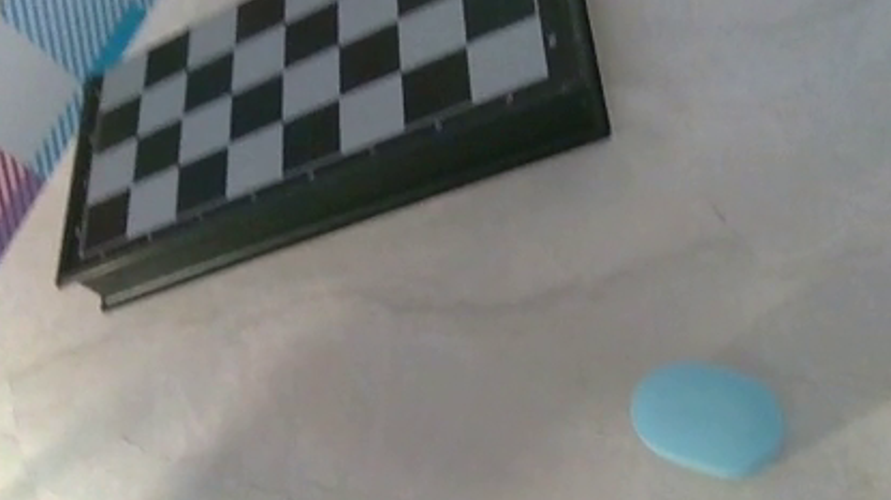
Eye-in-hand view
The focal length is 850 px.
**Seen from the wrist camera, is moving the chessboard located at 329,67 toward the blue case located at 705,421 a move to the right or to the left?**
right

**In the displayed image, does the chessboard located at 329,67 lie down or up relative to the blue case located at 705,421?**
up

**Would a finger opening of 1 in be wide enough for the blue case located at 705,421?**
no

**Quick one: is the blue case located at 705,421 closer to the lens than the chessboard located at 329,67, or farther?**
closer

